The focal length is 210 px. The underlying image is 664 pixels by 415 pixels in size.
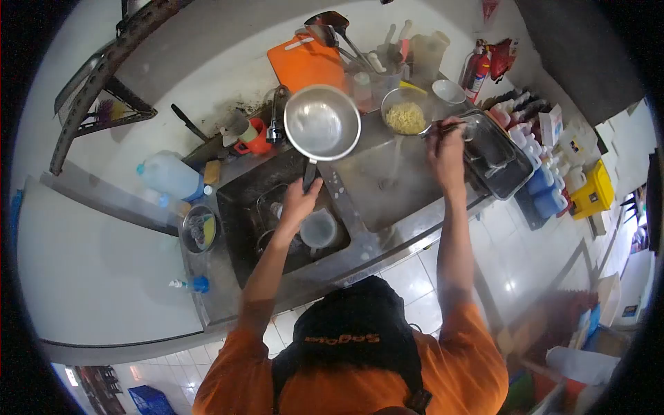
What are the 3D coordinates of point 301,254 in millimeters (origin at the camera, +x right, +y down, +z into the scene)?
(-173, 246, 982)

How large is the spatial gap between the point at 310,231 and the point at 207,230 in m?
0.430

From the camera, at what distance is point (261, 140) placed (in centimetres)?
78.1

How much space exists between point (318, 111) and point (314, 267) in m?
0.484

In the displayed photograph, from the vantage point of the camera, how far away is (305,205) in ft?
1.431

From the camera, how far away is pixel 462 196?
1.159 ft

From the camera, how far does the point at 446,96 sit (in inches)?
30.20

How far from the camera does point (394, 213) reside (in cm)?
68.2

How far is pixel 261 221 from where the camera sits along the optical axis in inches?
43.41

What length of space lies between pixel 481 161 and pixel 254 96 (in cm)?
92.4

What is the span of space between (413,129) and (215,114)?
0.728 m

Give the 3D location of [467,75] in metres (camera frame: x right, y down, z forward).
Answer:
(0.855, -0.832, 1.020)

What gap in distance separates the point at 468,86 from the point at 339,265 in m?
1.368

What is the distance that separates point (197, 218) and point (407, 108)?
34.37 inches

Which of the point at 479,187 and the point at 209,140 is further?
the point at 209,140

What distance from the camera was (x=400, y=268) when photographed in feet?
4.355

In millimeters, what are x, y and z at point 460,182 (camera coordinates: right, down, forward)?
(228, -36, 347)

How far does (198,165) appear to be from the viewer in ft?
2.698

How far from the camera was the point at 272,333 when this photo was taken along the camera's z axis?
4.722 feet
